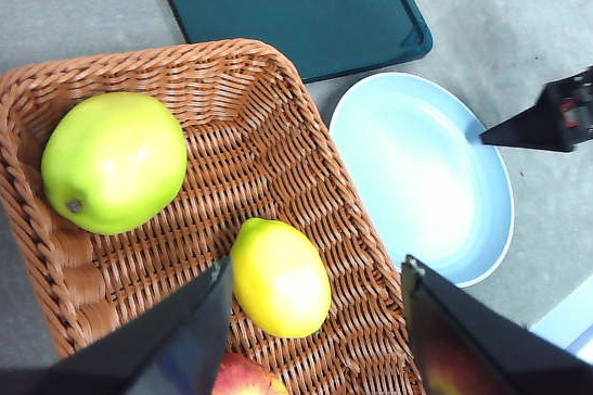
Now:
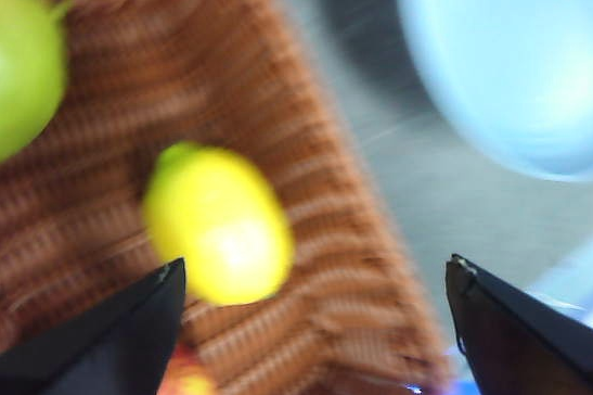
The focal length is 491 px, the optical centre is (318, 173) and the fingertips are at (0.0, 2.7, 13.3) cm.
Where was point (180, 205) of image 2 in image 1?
[261, 257]
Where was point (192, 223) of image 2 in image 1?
[268, 270]
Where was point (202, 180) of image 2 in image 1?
[275, 239]
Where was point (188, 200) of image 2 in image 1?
[265, 253]
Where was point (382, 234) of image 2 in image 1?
[392, 286]
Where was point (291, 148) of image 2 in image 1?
[328, 222]
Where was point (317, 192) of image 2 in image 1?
[348, 254]
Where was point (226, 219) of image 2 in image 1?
[293, 267]
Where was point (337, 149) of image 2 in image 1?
[360, 222]
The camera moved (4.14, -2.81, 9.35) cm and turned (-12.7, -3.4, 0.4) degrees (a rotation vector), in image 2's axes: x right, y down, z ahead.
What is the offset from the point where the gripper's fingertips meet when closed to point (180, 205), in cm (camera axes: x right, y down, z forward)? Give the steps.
Same point in image 1: (261, 257)
Lens distortion: small
Without the rotation = (261, 257) rotated by (12.7, 3.4, -0.4) degrees = (291, 147)
Parallax in x = 291 - 180 = 111 px
Pixels from centre = 291 - 318 = -27 px
Depth = (focal length · move right - pixels from centre · move ahead) / parallax = (491 · 4.14 - (-27) · 9.35) / 111 = (2032.74 - (-252.45)) / 111 = 2285.19 / 111 = 20.6 cm
Right of the camera = (x - centre x) · depth / focal length = (180 - 318) · 20.6 / 491 = -5.8 cm
Down from the camera = (y - centre y) · depth / focal length = (205 - 173) · 20.6 / 491 = 1.3 cm
From the fingertips = (right, down, depth) - fingertips = (-5.8, 1.3, 20.6) - (0.0, 2.7, 13.3) = (-5.8, -1.4, 7.3) cm
Between the fingers? no
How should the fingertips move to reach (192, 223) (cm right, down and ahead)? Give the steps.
Same point in image 1: (268, 270)
Lens distortion: small
Without the rotation = (268, 270) rotated by (12.7, 3.4, -0.4) degrees = (298, 160)
Parallax in x = 298 - 192 = 106 px
Pixels from centre = 298 - 318 = -20 px
Depth = (focal length · move right - pixels from centre · move ahead) / parallax = (491 · 4.14 - (-20) · 9.35) / 106 = (2032.74 - (-187)) / 106 = 2219.74 / 106 = 20.9 cm
Right of the camera = (x - centre x) · depth / focal length = (192 - 318) · 20.9 / 491 = -5.4 cm
Down from the camera = (y - centre y) · depth / focal length = (223 - 173) · 20.9 / 491 = 2.1 cm
From the fingertips = (right, down, depth) - fingertips = (-5.4, 2.1, 20.9) - (0.0, 2.7, 13.3) = (-5.4, -0.6, 7.6) cm
Between the fingers? no
